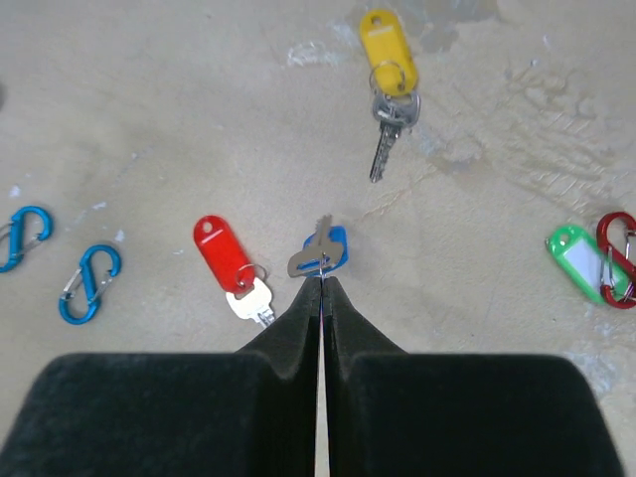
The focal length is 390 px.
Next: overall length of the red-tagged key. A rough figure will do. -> 49 mm.
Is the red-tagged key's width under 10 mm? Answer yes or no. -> No.
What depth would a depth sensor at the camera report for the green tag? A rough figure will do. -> 207 mm.
